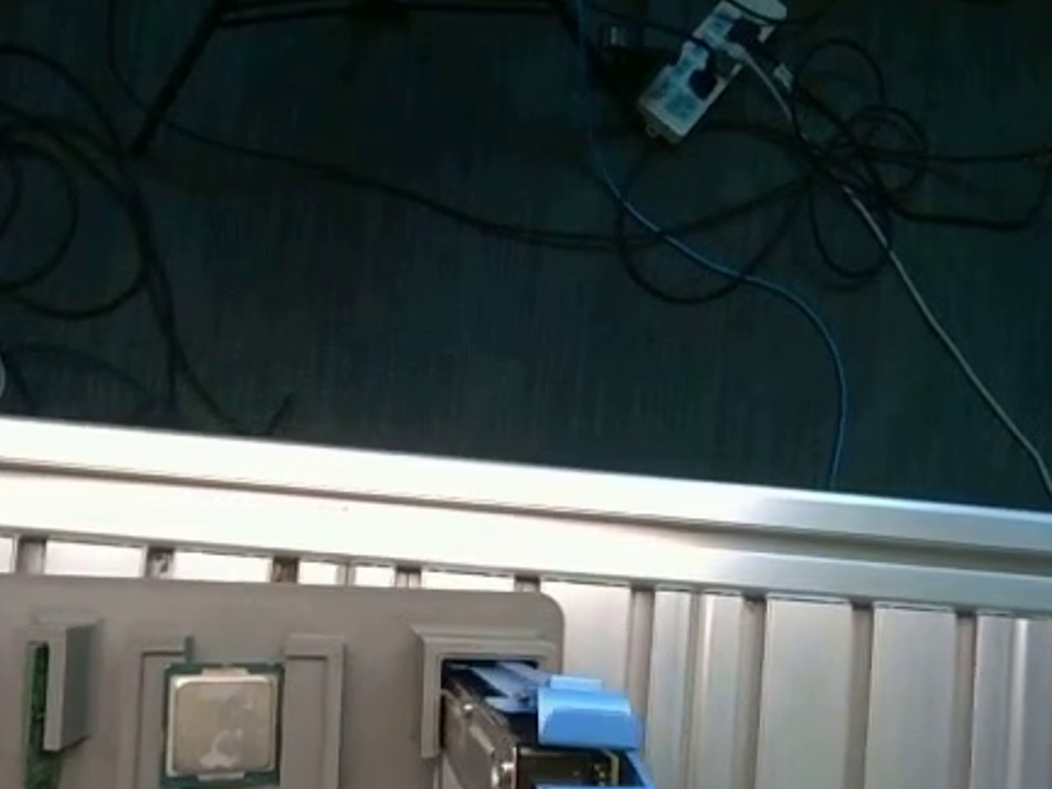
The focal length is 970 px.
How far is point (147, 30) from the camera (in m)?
1.145
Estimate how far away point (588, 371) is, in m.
1.186
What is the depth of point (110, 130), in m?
1.135
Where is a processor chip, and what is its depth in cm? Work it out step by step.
Pixel: (225, 707)
Edge pixels: (221, 666), (221, 787)
Size in pixels = 787 - 666 = 121 px
Real size ≈ 3.7 cm
Distance = focal length × real size / size in pixels = 970 × 3.7 / 121 = 29.7 cm
